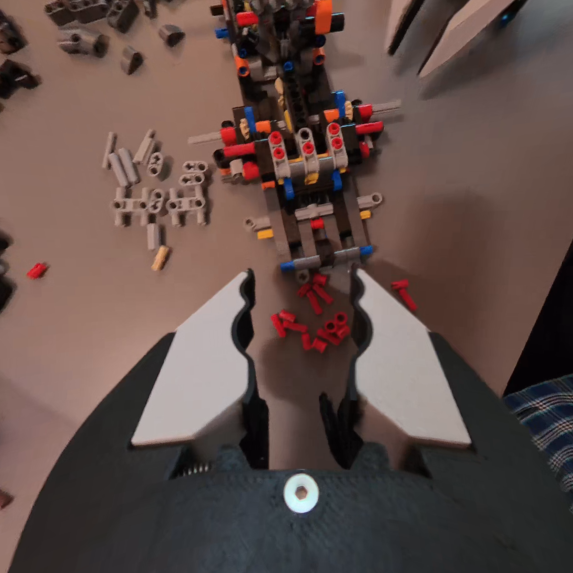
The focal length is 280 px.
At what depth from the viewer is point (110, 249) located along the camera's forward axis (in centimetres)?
18.8

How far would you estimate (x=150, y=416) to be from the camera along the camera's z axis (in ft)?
0.219

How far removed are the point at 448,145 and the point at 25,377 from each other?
31.0 centimetres

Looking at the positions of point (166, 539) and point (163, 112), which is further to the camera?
point (163, 112)

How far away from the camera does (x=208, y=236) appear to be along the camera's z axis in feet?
0.610

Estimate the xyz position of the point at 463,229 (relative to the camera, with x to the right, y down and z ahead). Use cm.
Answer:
(11.7, -3.7, 17.7)

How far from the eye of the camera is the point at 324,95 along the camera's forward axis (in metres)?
0.183

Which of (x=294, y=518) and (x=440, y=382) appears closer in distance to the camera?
(x=294, y=518)

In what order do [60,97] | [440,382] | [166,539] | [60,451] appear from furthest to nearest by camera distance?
[60,97] > [60,451] > [440,382] > [166,539]

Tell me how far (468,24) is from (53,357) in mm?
295

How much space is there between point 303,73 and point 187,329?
184 mm

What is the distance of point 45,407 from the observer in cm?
17.9

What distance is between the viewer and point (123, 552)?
42 millimetres

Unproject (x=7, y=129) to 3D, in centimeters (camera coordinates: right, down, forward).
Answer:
(-18.1, -10.2, 20.1)

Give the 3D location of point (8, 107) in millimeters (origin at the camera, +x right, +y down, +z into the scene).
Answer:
(-182, -117, 202)

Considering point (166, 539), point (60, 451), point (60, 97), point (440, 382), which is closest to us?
point (166, 539)

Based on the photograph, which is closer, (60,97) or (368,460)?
(368,460)

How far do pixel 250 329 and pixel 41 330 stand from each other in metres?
0.169

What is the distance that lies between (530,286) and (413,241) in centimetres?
8.1

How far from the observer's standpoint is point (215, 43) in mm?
200

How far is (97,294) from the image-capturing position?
185mm

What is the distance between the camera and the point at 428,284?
0.572 ft

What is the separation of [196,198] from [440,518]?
185 millimetres
